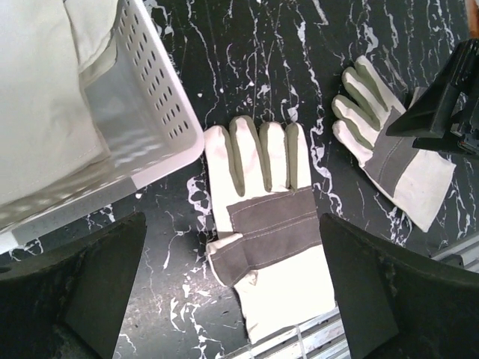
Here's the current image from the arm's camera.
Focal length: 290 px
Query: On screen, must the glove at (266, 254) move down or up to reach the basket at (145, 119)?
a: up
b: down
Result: a
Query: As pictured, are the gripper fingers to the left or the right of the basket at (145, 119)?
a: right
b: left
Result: a
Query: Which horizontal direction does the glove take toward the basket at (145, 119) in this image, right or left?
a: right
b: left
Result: b
